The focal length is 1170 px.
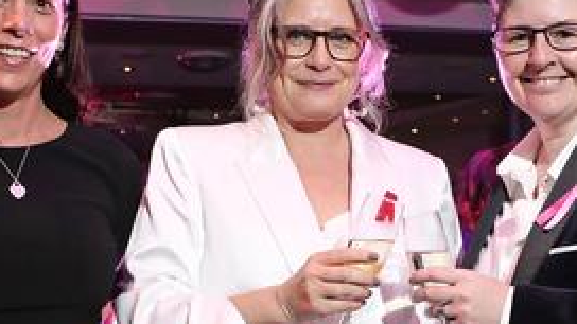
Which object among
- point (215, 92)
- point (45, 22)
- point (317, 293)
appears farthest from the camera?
point (215, 92)

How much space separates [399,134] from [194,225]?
37.9 ft

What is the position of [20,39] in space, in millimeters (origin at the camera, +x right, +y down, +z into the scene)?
(-431, -197, 1897)

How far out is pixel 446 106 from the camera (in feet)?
43.5

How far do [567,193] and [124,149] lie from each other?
79 cm

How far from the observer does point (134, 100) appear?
12722 mm

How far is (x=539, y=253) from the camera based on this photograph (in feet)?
6.00

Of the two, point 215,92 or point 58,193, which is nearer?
point 58,193

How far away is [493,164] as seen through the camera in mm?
2346

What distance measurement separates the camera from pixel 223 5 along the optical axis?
30.9 feet

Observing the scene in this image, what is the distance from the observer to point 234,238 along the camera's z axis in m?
1.90

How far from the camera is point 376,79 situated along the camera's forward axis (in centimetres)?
214

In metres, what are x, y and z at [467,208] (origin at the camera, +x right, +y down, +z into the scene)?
(0.39, 0.10, 2.54)

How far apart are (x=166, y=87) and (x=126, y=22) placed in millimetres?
2909

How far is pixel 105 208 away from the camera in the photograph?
1976mm

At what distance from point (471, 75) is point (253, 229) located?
10718mm

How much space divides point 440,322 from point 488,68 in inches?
413

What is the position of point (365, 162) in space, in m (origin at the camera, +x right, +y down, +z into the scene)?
(0.13, 0.00, 2.02)

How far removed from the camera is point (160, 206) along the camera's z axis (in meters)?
1.91

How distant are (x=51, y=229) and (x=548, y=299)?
0.78m

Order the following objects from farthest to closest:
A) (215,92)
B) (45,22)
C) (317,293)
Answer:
(215,92), (45,22), (317,293)

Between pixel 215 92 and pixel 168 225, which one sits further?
pixel 215 92
